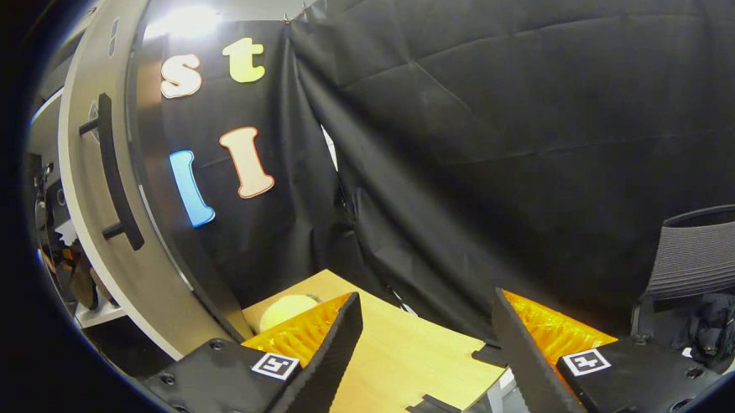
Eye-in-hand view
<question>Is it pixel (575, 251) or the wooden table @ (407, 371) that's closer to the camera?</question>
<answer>The wooden table @ (407, 371) is nearer the lens.</answer>
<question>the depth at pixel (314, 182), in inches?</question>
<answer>About 43.6 in from the camera.</answer>
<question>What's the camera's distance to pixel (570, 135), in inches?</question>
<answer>Roughly 17.3 in.</answer>
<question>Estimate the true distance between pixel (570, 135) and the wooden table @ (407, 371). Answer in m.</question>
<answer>About 0.663 m apart.</answer>
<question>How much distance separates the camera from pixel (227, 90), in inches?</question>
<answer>Close to 36.1 in.</answer>
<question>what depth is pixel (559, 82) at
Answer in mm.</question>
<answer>Close to 409 mm.</answer>
